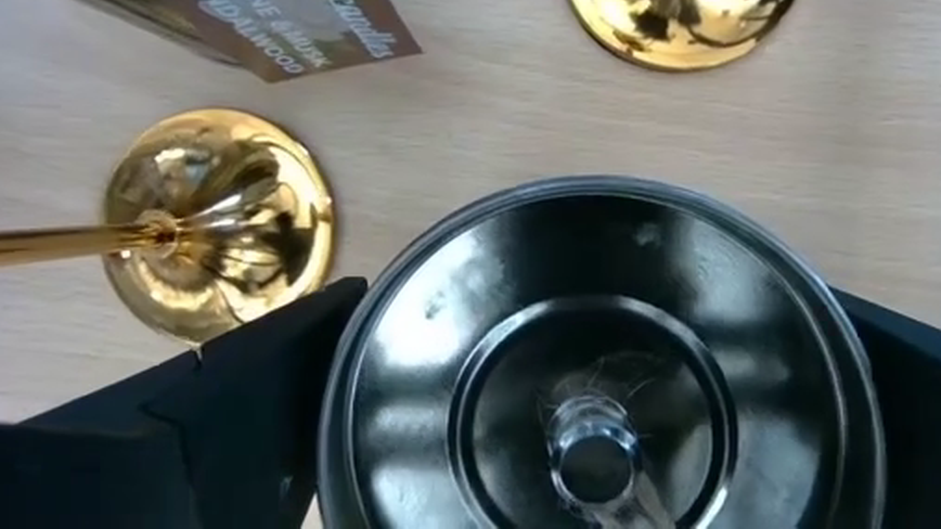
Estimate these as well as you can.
[INFO] the silvery cup at (x=600, y=372) fingertip range: 3 cm
